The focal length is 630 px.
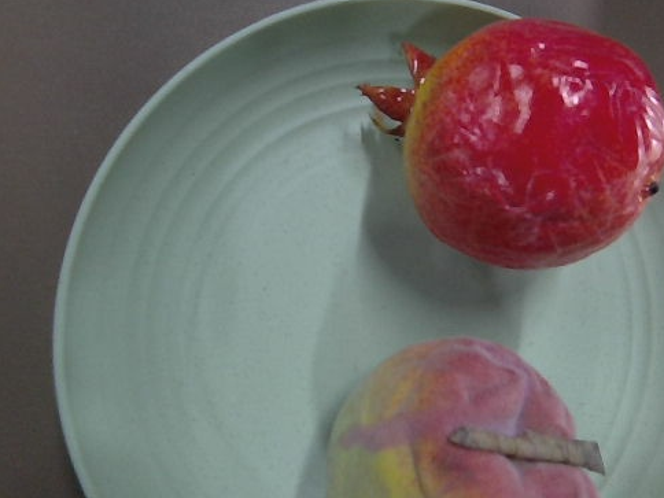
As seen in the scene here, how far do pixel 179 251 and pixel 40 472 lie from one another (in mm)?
89

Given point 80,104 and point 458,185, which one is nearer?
point 458,185

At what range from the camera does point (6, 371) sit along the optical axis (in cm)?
22.5

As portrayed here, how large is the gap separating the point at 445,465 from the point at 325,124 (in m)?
0.130

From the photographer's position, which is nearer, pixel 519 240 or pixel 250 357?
pixel 519 240

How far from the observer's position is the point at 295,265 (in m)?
0.233

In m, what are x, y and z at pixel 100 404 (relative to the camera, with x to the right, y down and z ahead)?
(-0.073, 0.049, 0.206)

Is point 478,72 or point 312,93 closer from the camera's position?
point 478,72

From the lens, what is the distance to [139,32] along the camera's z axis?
0.233 meters

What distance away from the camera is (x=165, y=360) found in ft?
0.725

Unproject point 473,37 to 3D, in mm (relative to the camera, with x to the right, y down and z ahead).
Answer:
(42, -63, 185)

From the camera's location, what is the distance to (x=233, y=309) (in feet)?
0.751

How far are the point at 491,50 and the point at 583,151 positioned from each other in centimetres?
3.9

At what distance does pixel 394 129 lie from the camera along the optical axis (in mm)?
231

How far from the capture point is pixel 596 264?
0.802 feet

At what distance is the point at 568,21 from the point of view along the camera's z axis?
0.255m

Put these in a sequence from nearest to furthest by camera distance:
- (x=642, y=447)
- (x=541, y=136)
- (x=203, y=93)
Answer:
(x=541, y=136), (x=203, y=93), (x=642, y=447)

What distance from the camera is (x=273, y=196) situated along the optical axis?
0.232 meters

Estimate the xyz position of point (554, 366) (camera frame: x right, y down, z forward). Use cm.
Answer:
(8.7, 4.6, 24.4)

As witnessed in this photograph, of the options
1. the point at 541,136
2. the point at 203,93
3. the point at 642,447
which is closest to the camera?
the point at 541,136

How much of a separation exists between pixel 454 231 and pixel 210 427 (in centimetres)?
10.9

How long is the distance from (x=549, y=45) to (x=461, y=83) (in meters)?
0.026

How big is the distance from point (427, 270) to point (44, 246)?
0.137 m
